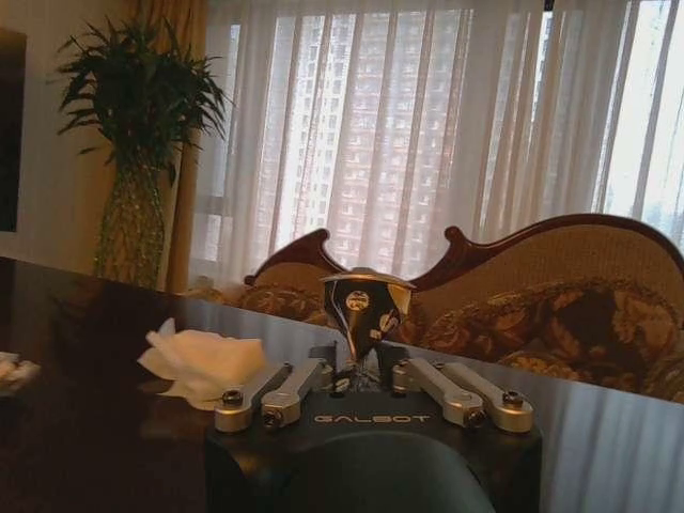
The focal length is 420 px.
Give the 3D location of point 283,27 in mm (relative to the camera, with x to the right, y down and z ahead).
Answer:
(-321, -1368, 2455)

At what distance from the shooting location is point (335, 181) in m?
2.37

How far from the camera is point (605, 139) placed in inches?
77.78

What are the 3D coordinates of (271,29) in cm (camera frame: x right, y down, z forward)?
(-39.5, -137.1, 248.3)

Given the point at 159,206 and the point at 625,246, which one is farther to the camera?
the point at 159,206

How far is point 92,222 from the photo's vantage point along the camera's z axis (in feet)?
8.52

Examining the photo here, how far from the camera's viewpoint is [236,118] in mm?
2579

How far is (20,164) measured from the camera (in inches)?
78.20

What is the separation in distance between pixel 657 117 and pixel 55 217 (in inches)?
124.46

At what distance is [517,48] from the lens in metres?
2.07

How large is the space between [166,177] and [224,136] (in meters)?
0.59

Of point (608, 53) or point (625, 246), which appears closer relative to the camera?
point (625, 246)

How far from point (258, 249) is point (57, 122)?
130.5cm

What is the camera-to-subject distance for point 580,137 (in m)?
2.00

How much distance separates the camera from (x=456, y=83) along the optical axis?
7.086ft

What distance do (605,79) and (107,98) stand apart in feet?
7.54

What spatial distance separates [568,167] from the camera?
2.02 metres

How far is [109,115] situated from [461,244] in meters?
1.61

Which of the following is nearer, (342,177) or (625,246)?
(625,246)

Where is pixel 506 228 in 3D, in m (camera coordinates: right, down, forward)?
(0.845, -0.152, 2.097)

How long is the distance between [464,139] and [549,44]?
595mm
